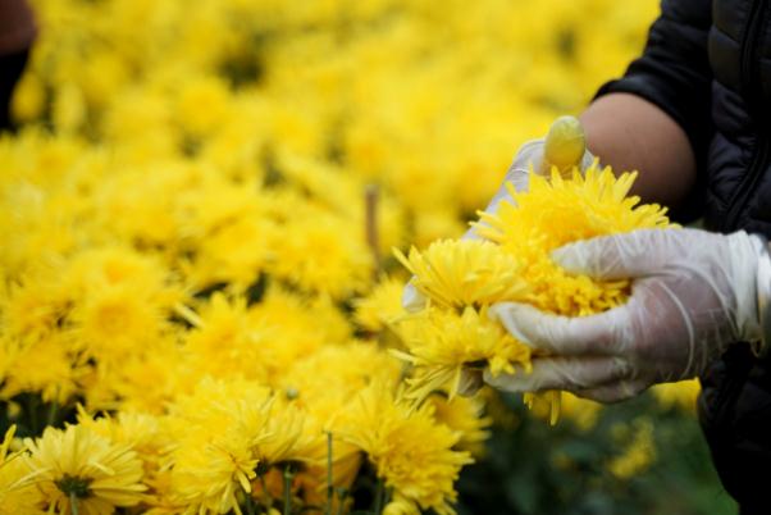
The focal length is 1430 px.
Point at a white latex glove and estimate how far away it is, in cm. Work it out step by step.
Location: (651, 319)
Endpoints: (484, 378), (766, 258)
Size in pixels = sqrt((766 - 484)^2 + (378 - 258)^2) = 306 px
Actual size ≈ 18.0 cm
Distance from the camera = focal length * actual size / size in pixels = 1430 * 18.0 / 306 = 84.1 cm
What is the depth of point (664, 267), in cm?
83.9
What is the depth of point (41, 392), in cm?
112.2
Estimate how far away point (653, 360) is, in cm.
83.5
